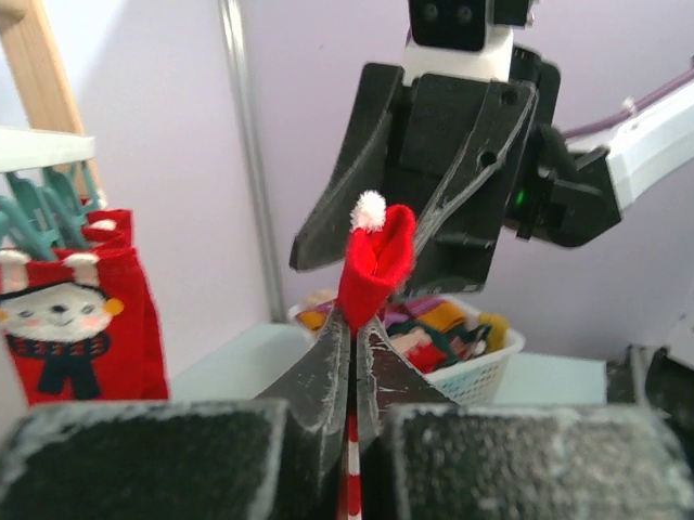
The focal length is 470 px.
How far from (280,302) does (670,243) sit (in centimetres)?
78.0

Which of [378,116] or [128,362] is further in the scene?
[128,362]

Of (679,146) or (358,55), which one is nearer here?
(679,146)

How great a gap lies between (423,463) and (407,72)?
238 mm

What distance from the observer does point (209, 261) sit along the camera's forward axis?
3.030 feet

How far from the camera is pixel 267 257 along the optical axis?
1.062 meters

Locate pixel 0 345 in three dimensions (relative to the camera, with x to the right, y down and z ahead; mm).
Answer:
(-441, 108, 600)

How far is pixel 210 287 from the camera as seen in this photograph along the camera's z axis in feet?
3.058

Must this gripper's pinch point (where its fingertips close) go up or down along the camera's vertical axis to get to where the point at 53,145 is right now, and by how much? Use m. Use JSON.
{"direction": "up", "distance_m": 0.088}

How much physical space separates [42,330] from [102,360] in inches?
1.47

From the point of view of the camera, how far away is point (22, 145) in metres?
0.250

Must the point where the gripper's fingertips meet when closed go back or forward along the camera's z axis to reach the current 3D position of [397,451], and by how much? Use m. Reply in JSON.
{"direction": "back", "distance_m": 0.116}

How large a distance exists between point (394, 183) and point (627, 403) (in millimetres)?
610

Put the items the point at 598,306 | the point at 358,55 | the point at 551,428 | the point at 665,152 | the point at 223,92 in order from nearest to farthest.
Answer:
the point at 551,428, the point at 665,152, the point at 598,306, the point at 358,55, the point at 223,92

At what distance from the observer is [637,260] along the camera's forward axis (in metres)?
0.746

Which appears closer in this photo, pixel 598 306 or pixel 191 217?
pixel 598 306

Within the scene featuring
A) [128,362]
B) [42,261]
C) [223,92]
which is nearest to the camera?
[42,261]

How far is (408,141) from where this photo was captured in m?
0.237

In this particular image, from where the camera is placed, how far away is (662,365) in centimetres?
47.5

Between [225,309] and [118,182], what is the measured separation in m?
0.339

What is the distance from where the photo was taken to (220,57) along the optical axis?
92.8 centimetres

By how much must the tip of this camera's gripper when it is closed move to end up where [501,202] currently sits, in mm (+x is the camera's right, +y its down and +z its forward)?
(71, -46, 70)

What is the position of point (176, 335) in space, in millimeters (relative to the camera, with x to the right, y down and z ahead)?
(-312, 138, 860)

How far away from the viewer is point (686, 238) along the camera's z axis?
704mm

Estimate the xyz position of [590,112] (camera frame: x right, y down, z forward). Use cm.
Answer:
(37.7, -22.9, 70.8)

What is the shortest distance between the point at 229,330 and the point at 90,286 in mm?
723

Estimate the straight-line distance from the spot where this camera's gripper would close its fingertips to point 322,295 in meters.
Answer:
0.699
